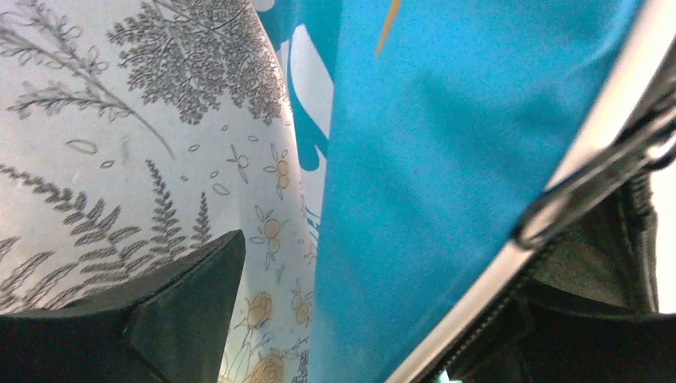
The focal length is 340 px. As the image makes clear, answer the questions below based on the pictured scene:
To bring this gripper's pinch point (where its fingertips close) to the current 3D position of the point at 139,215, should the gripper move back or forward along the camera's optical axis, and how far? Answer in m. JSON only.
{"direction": "back", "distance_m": 0.019}

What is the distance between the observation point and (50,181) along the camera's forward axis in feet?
0.353

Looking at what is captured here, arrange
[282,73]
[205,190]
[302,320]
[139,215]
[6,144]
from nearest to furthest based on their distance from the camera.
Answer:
[6,144], [139,215], [205,190], [282,73], [302,320]

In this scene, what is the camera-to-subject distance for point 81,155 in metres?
0.115

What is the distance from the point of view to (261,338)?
0.183 meters

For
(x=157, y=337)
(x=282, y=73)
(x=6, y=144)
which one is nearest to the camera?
(x=157, y=337)

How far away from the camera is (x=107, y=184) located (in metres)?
0.122

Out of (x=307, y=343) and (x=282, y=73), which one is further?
(x=307, y=343)

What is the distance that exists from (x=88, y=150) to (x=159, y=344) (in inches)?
3.07

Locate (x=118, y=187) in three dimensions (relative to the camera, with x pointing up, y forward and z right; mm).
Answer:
(3, 125, -81)

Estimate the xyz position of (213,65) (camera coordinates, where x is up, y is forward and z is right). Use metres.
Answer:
(0.062, 0.164, -0.061)

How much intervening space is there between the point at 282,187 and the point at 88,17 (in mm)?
116

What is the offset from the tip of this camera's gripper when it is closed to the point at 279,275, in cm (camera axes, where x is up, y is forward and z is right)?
(-2.8, 4.9, -3.3)

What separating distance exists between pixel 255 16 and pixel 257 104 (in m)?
0.049

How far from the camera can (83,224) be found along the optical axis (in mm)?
115

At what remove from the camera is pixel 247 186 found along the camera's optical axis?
7.06 inches

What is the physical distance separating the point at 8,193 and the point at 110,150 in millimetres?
32

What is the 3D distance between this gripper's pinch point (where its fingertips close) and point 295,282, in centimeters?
7.4

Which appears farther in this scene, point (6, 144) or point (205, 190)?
point (205, 190)

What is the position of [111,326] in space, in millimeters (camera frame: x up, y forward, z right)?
(-24, 61, -41)

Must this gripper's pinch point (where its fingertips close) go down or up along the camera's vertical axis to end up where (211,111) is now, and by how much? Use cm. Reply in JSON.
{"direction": "up", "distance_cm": 5.8}

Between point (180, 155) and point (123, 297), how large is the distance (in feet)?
0.280

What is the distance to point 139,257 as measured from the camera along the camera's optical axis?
0.130m

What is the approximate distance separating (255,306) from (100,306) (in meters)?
0.120

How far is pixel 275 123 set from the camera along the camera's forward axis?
0.657 ft

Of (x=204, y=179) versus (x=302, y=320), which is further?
(x=302, y=320)

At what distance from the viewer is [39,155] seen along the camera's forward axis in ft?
0.345
